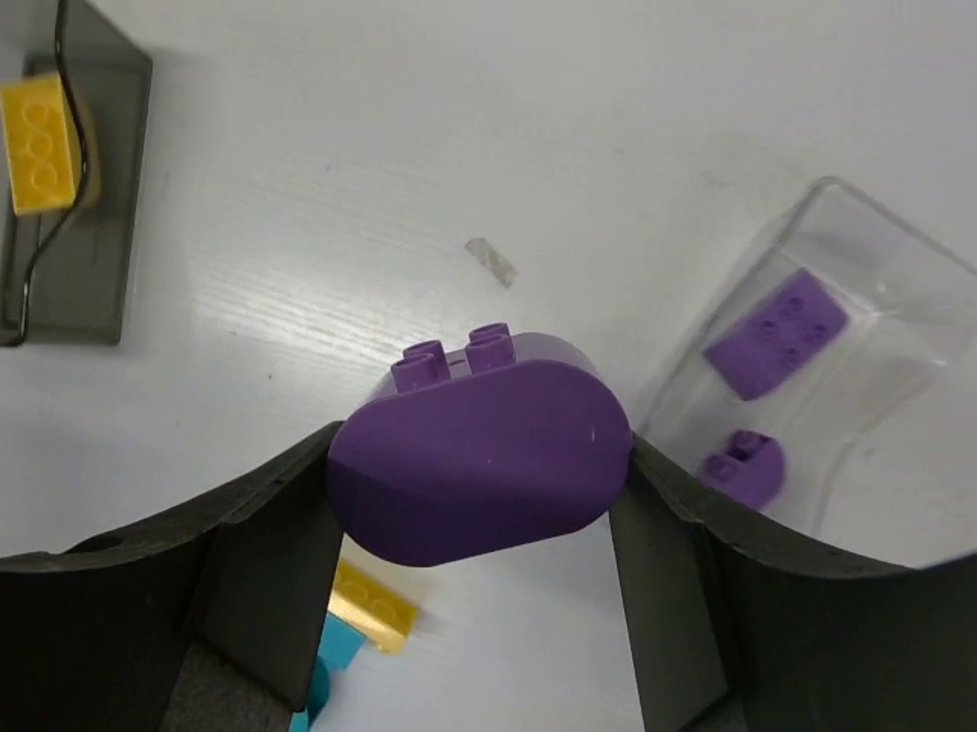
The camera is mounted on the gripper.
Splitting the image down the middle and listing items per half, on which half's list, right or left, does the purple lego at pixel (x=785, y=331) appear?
right
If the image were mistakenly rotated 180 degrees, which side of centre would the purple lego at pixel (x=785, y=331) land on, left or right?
left
